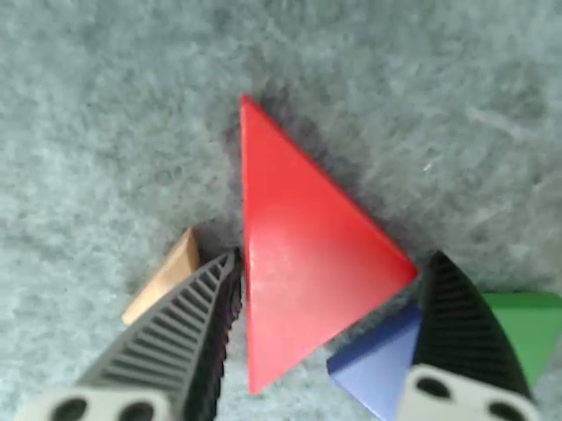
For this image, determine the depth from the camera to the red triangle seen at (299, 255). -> 0.111 m
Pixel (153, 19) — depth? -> 0.092 m
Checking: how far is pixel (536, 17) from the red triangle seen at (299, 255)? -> 0.083 m
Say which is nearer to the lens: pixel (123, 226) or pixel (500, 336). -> Pixel (500, 336)
